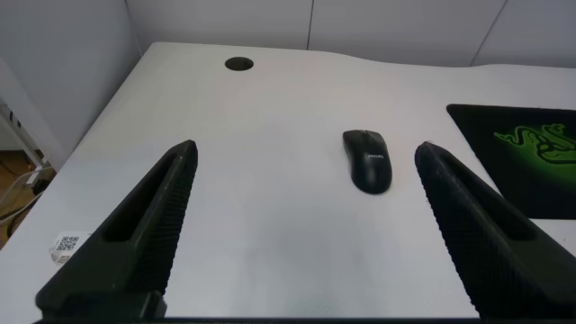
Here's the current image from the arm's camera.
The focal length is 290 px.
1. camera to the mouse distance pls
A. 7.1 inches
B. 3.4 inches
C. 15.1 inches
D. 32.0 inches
C.
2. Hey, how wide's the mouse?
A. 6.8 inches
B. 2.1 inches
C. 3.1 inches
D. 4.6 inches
B.
